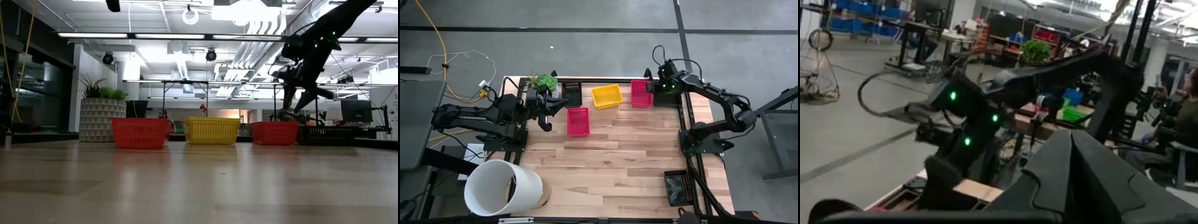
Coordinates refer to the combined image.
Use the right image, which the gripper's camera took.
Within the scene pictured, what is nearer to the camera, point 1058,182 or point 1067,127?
point 1058,182

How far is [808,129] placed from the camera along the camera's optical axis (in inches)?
126.59

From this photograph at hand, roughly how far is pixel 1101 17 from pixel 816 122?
4.15m

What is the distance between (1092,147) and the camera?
0.288 feet

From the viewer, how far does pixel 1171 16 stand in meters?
4.75

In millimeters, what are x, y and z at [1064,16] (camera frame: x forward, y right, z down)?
(5372, 1098, -1594)

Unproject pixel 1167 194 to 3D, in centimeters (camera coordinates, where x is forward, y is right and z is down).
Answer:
(6.1, 3.3, 1.6)

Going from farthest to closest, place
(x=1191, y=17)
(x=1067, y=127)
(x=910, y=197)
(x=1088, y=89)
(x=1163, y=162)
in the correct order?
1. (x=1191, y=17)
2. (x=1163, y=162)
3. (x=1088, y=89)
4. (x=1067, y=127)
5. (x=910, y=197)

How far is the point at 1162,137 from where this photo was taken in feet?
8.58

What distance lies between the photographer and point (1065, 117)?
193.2cm

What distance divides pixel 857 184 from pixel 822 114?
1.44 m

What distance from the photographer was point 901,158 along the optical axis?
3.03m

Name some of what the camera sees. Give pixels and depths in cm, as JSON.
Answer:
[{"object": "table", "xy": [979, 191], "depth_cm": 89.5}]

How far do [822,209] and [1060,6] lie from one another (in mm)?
5178

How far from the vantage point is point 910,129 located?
371.8 cm

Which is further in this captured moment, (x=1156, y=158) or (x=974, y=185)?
(x=1156, y=158)

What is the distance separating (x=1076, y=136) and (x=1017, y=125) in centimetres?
171.6

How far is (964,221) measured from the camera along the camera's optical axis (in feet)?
0.12
